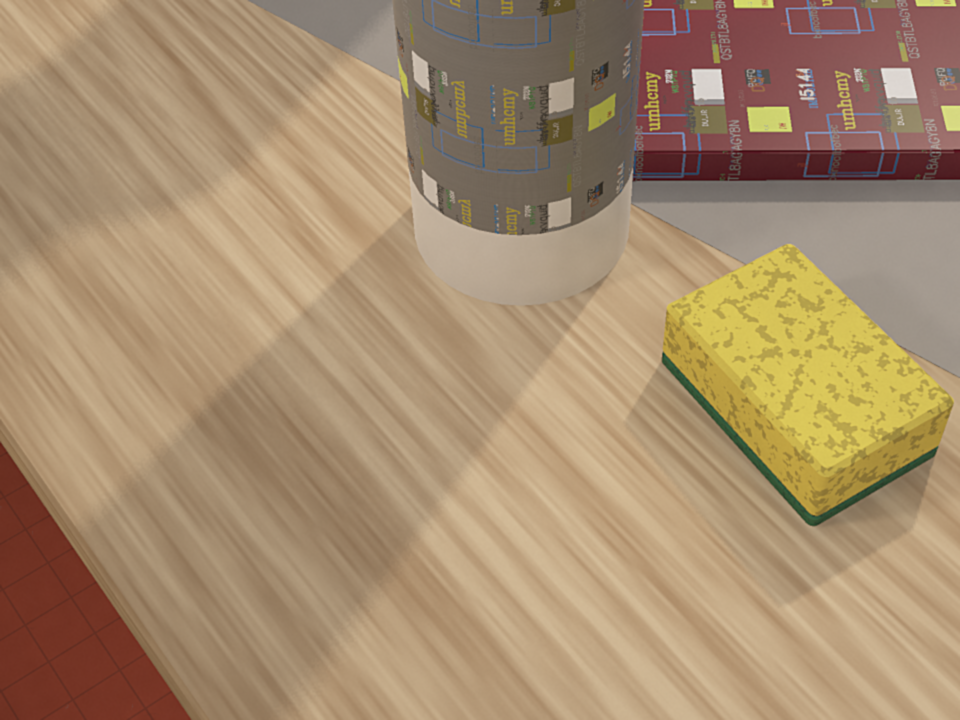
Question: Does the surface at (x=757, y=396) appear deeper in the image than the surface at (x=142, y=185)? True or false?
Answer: false

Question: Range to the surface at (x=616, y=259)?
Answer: 60.2 cm

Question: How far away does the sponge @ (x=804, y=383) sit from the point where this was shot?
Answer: 52.2 cm

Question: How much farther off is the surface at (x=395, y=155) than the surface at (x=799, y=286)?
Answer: 9.7 cm

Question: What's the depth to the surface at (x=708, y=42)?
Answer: 66.1 cm

